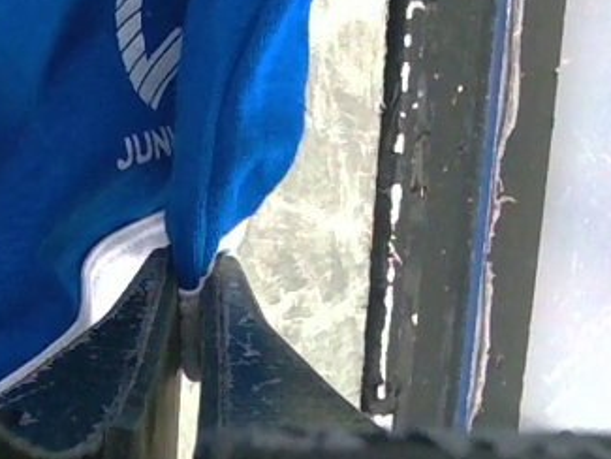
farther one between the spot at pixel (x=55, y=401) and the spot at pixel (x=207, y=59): spot at pixel (x=207, y=59)
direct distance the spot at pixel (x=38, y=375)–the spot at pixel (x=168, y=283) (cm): 3.7
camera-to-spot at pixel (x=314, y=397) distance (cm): 8.4
